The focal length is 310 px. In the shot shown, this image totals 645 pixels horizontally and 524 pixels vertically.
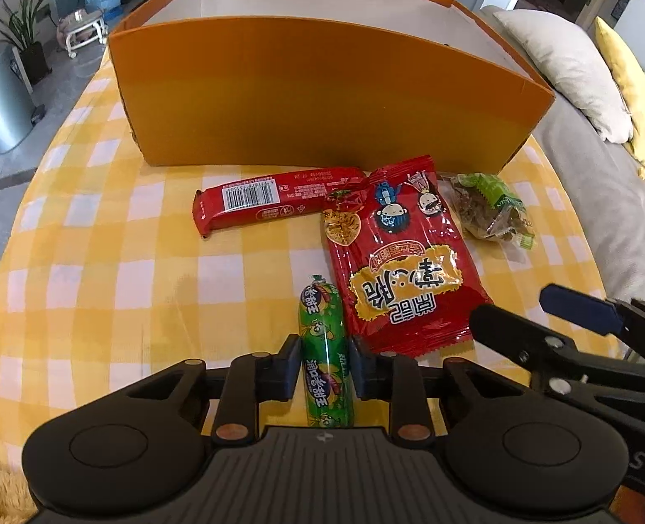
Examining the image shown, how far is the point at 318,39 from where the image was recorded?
13.3cm

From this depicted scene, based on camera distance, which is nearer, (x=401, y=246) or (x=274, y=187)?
(x=401, y=246)

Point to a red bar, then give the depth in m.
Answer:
(273, 198), 0.192 m

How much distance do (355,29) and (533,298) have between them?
9.04 inches

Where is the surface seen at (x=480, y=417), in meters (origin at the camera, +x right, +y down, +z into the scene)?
(0.037, 0.036, 0.059)

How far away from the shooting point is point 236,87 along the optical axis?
15.7 centimetres

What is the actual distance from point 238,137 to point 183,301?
113mm

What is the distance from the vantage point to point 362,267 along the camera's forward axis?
174 millimetres

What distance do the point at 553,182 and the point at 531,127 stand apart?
0.16 metres

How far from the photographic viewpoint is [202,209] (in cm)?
18.6

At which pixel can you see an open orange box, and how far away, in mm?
(323, 94), 167 mm

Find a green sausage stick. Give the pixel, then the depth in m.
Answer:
[325, 356], 0.142 m

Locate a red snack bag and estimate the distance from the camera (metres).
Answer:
(402,260), 0.169 metres

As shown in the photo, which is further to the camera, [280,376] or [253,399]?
[280,376]

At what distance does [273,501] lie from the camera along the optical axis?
0.133 ft

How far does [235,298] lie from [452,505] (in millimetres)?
157

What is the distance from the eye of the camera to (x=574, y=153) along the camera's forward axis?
41.1 cm

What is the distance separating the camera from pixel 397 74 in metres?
0.15

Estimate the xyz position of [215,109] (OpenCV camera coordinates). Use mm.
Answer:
(-67, -96, 170)

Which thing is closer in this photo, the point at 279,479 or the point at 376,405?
the point at 279,479

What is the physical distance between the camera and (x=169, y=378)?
0.272ft
